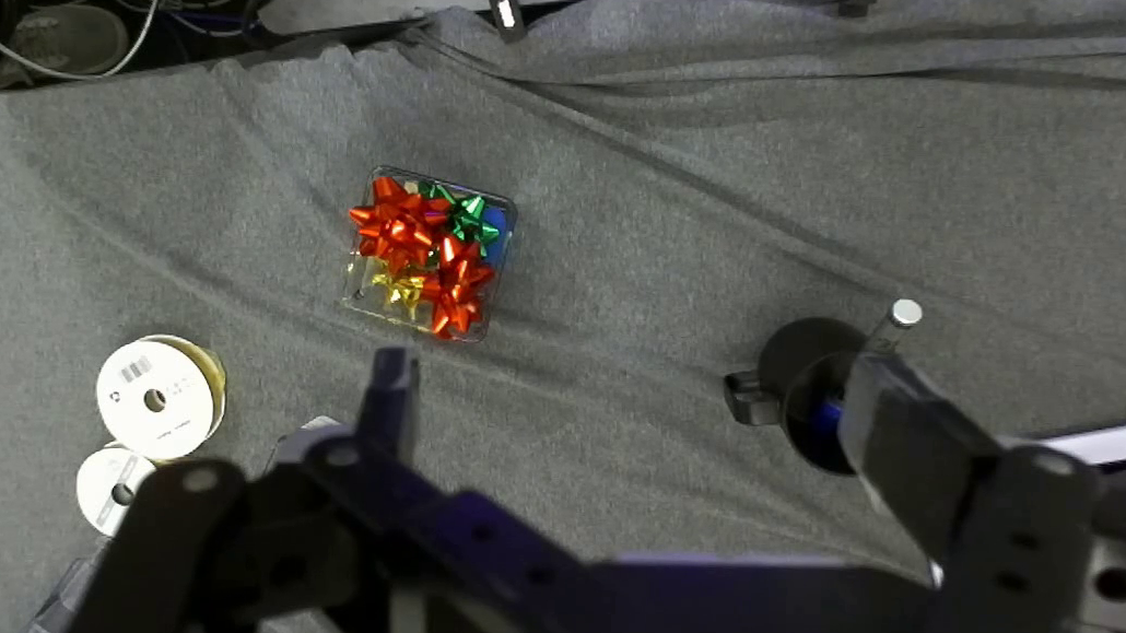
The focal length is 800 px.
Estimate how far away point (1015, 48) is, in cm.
53.1
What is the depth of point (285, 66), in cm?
62.8
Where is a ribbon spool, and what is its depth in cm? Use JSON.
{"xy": [161, 385], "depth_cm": 67.7}
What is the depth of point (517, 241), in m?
0.62
